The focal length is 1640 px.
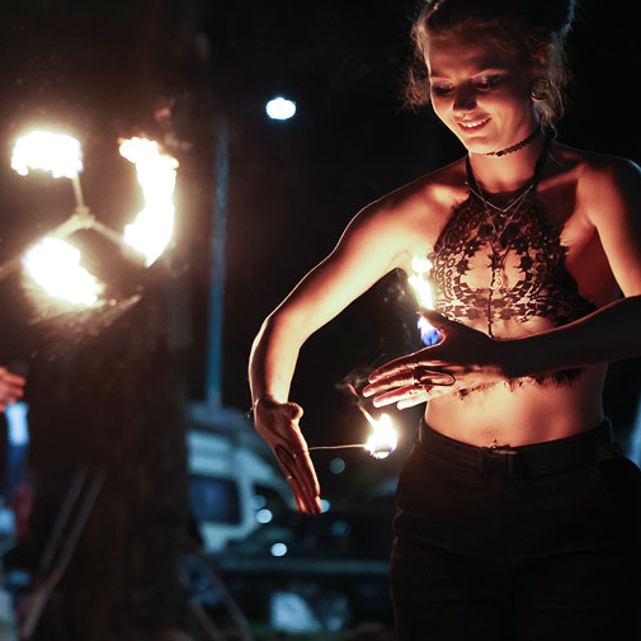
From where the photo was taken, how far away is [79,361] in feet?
38.5

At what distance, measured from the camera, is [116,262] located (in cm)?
767

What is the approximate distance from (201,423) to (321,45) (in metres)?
9.88

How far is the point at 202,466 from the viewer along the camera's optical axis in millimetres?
17371

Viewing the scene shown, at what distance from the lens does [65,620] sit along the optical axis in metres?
11.6

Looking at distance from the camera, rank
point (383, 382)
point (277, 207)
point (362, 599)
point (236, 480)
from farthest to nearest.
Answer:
point (236, 480)
point (362, 599)
point (277, 207)
point (383, 382)

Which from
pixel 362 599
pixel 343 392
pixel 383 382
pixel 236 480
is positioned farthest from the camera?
pixel 236 480

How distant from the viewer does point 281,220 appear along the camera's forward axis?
8722 millimetres

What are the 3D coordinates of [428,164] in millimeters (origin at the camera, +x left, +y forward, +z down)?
(-632, 9670, -915)

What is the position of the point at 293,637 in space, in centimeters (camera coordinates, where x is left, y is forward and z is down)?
(22, 1355, 263)

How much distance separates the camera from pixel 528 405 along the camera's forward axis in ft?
11.1

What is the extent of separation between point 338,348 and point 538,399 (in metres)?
2.82

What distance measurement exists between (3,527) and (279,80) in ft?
33.0

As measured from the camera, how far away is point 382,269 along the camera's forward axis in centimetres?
373

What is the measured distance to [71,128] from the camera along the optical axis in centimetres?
844

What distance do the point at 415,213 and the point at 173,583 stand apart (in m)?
8.14

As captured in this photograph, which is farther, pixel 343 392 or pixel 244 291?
pixel 244 291

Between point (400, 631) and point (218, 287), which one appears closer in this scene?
point (400, 631)

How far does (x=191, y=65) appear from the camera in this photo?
10604 millimetres

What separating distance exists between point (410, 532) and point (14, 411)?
50.0 ft

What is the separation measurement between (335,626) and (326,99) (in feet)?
24.1

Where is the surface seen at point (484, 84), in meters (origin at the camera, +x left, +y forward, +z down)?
(-0.34, 3.46, -0.49)

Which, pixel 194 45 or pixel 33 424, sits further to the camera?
pixel 33 424
